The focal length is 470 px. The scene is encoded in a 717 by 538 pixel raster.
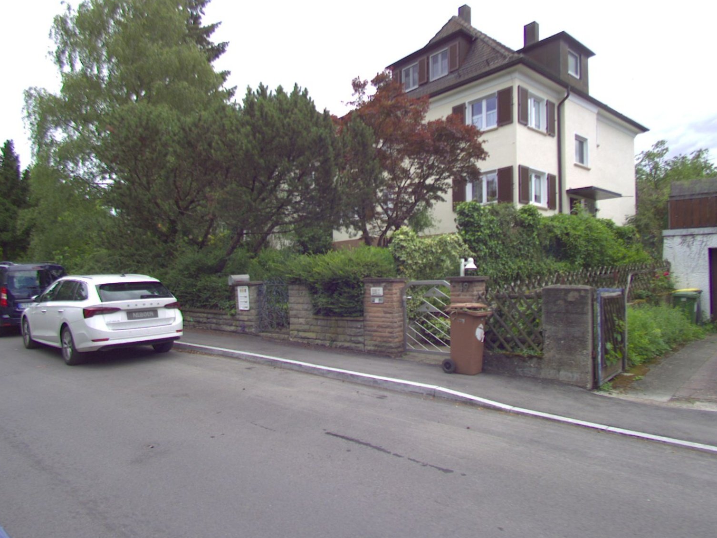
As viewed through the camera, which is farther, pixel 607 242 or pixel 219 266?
pixel 607 242

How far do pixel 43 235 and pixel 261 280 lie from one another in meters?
15.1

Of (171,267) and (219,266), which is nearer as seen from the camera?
(219,266)

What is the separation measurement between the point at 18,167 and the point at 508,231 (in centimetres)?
2523

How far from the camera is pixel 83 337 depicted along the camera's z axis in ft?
23.7

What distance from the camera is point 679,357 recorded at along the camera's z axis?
839 cm

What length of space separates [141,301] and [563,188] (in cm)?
1647

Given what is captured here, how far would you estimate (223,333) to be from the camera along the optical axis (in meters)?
10.6

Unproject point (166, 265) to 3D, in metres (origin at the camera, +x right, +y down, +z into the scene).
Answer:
(-5.76, -0.08, 14.04)

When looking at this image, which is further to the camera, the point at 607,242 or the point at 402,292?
the point at 607,242

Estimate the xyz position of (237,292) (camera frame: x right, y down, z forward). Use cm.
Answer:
(-266, 49, 1030)

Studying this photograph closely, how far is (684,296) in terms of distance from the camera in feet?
37.0

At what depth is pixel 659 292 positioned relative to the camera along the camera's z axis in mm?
11602

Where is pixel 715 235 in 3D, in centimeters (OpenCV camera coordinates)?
(862, -80, 1176)

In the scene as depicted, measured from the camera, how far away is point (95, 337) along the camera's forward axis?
7.17 metres

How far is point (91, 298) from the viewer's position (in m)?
7.43

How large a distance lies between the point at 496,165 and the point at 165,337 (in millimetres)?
13557

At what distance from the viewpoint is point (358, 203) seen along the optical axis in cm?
1126

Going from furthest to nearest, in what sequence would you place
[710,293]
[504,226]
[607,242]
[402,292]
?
[607,242], [710,293], [504,226], [402,292]

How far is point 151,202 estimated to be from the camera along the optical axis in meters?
13.0

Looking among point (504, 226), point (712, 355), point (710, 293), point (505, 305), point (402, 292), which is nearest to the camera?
point (505, 305)

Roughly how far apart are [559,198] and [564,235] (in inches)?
249

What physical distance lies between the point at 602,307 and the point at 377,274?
366cm
